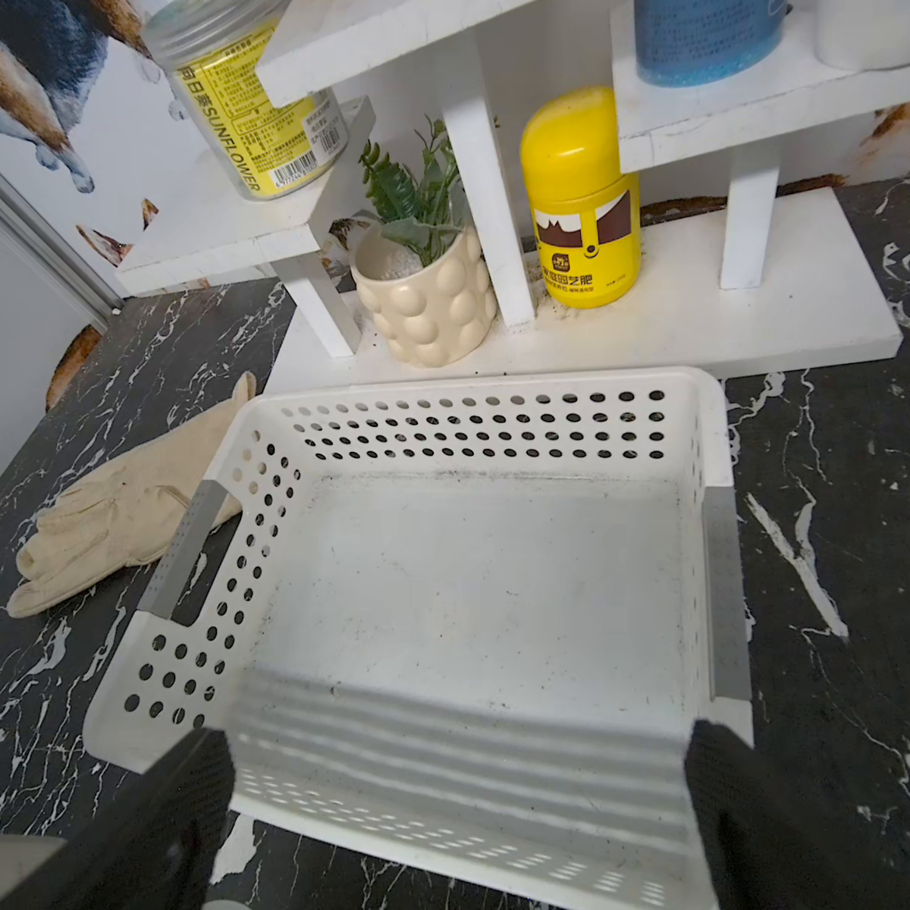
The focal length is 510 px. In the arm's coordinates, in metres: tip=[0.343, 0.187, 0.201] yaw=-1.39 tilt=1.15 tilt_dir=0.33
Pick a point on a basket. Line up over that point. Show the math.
Basket: pixel (459, 649)
Going straight down, the gripper lands at: (587, 832)
Offset right in the image ≈ -0.061 m
Offset up in the image ≈ 0.082 m
Image right, in the arm's axes = (cos(yaw), sin(yaw)) = (cos(-1.39), sin(-1.39)) = (0.180, -0.984)
Image up, in the arm's axes = (-sin(yaw), cos(yaw)) = (0.984, 0.180)
Move = offset right × image right + offset up × image up = -0.061 × (0.180, -0.984) + 0.082 × (0.984, 0.180) = (0.070, 0.075) m
Goal = tip + move = (0.343, 0.187) + (0.070, 0.075) = (0.413, 0.262) m
Distance to move = √(0.070² + 0.075²) = 0.103 m
Lined up before moving (within 0.02 m)? 0.103 ≥ 0.02, so no
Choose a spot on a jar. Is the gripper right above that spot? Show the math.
Jar: pixel (205, 39)
Going straight down, the gripper lands at: (587, 832)
Offset right in the image ≈ -0.120 m
Offset up in the image ≈ 0.300 m
Image right, in the arm's axes = (cos(yaw), sin(yaw)) = (cos(-1.39), sin(-1.39)) = (0.180, -0.984)
Image up, in the arm's axes = (-sin(yaw), cos(yaw)) = (0.984, 0.180)
Move = offset right × image right + offset up × image up = -0.120 × (0.180, -0.984) + 0.300 × (0.984, 0.180) = (0.274, 0.172) m
Goal = tip + move = (0.343, 0.187) + (0.274, 0.172) = (0.617, 0.359) m
Distance to move = √(0.274² + 0.172²) = 0.324 m
Lined up (within 0.02 m)? 0.324 ≥ 0.02, so no
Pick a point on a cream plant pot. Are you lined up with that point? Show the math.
Cream plant pot: pixel (433, 311)
Going straight down, the gripper lands at: (587, 832)
Offset right in the image ≈ -0.059 m
Offset up in the image ≈ 0.283 m
Image right, in the arm's axes = (cos(yaw), sin(yaw)) = (cos(-1.39), sin(-1.39)) = (0.180, -0.984)
Image up, in the arm's axes = (-sin(yaw), cos(yaw)) = (0.984, 0.180)
Move = offset right × image right + offset up × image up = -0.059 × (0.180, -0.984) + 0.283 × (0.984, 0.180) = (0.268, 0.109) m
Goal = tip + move = (0.343, 0.187) + (0.268, 0.109) = (0.611, 0.296) m
Distance to move = √(0.268² + 0.109²) = 0.289 m
Lined up (within 0.02 m)? 0.289 ≥ 0.02, so no
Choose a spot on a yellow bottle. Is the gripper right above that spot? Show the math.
Yellow bottle: pixel (580, 191)
Going straight down, the gripper lands at: (587, 832)
Offset right in the image ≈ 0.052 m
Offset up in the image ≈ 0.302 m
Image right, in the arm's axes = (cos(yaw), sin(yaw)) = (cos(-1.39), sin(-1.39)) = (0.180, -0.984)
Image up, in the arm's axes = (-sin(yaw), cos(yaw)) = (0.984, 0.180)
Move = offset right × image right + offset up × image up = 0.052 × (0.180, -0.984) + 0.302 × (0.984, 0.180) = (0.307, 0.003) m
Goal = tip + move = (0.343, 0.187) + (0.307, 0.003) = (0.650, 0.190) m
Distance to move = √(0.307² + 0.003²) = 0.307 m
Lined up (within 0.02 m)? 0.307 ≥ 0.02, so no
